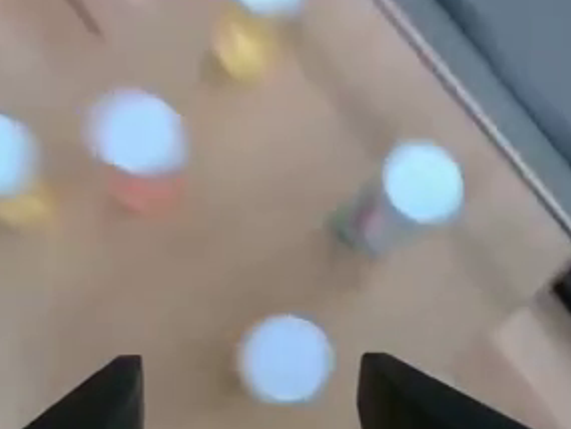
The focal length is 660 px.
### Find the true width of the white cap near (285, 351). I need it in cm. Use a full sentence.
From the image, the width of the white cap near (285, 351) is estimated at 2.9cm.

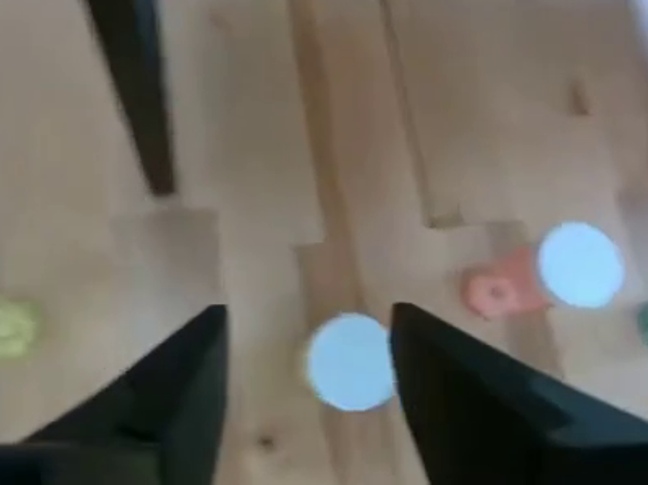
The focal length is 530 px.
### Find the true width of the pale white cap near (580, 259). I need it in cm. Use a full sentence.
From the image, the width of the pale white cap near (580, 259) is estimated at 2.6cm.

